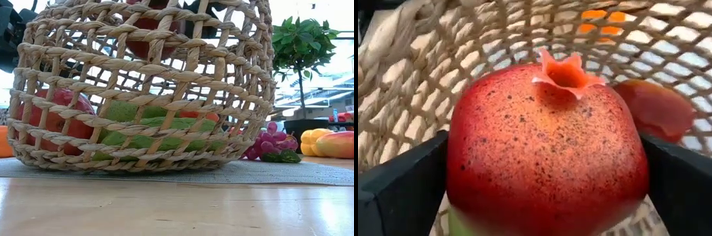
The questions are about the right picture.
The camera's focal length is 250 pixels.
Depth estimate for the red pomegranate at pixel (546, 151), please.
Options: 7.6 centimetres | 14.4 centimetres | 51.1 centimetres | 27.1 centimetres
7.6 centimetres

